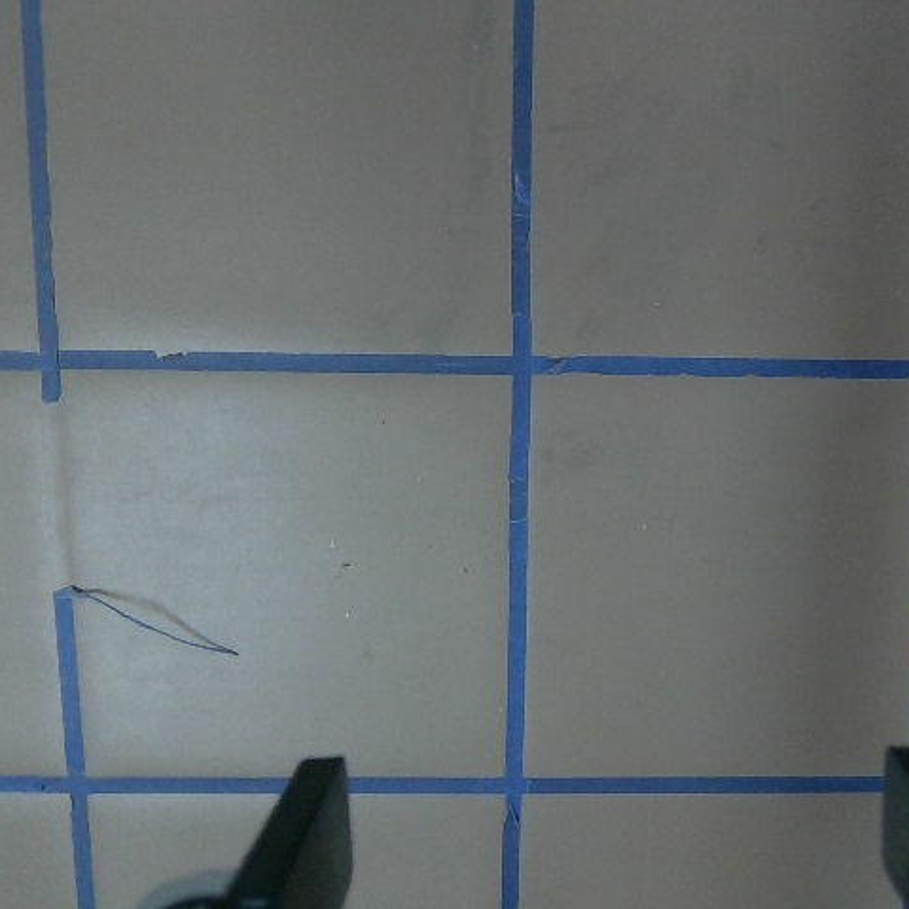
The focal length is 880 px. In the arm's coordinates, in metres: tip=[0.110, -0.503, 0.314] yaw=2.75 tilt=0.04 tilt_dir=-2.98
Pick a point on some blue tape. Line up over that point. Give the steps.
Blue tape: at (42, 137)
Where the gripper would land: (550, 508)
Gap right in the image: about -0.251 m
Gap up in the image: about 0.196 m
Image right, in the arm's axes = (cos(yaw), sin(yaw)) = (cos(2.75), sin(2.75)) = (-0.924, 0.382)
Image up, in the arm's axes = (-sin(yaw), cos(yaw)) = (-0.382, -0.924)
Move = gap right * image right + gap up * image up = -0.251 * (-0.924, 0.382) + 0.196 * (-0.382, -0.924) = (0.157, -0.277) m
New position = tip + move = (0.110, -0.503) + (0.157, -0.277) = (0.267, -0.780) m
Distance to move = sqrt(0.157^2 + (-0.277)^2) = 0.318 m
Lined up before the move (within 0.02 m)? 0.318 >= 0.02, so no
